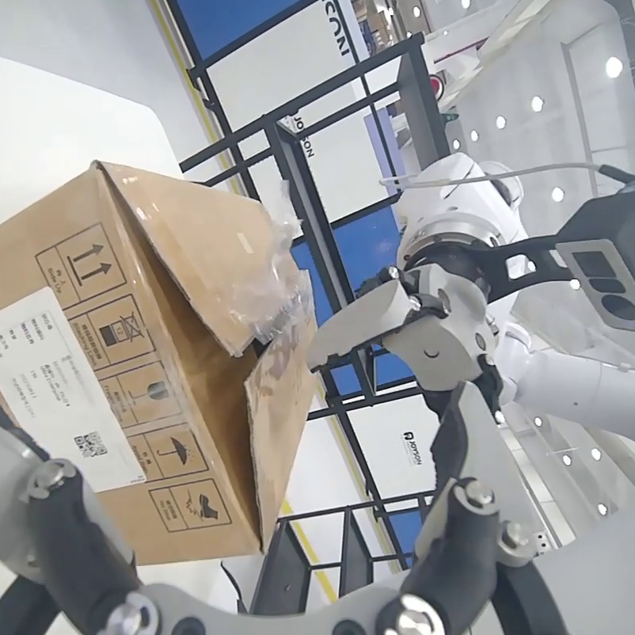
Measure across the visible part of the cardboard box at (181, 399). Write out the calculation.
Actual size ~ 22.3 cm
Opposite edges: (49, 195), (269, 534)
Size in pixels = sqrt((269 - 49)**2 + (534 - 195)**2) = 404 px
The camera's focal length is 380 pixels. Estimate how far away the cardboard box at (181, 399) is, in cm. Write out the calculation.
Distance = focal length * actual size / size in pixels = 380 * 22.3 / 404 = 21.0 cm
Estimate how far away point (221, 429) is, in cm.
21.8
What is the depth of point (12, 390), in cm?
23.0
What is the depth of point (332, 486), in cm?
279.7
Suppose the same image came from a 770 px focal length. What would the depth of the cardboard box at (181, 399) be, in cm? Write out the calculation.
Distance = focal length * actual size / size in pixels = 770 * 22.3 / 404 = 42.5 cm
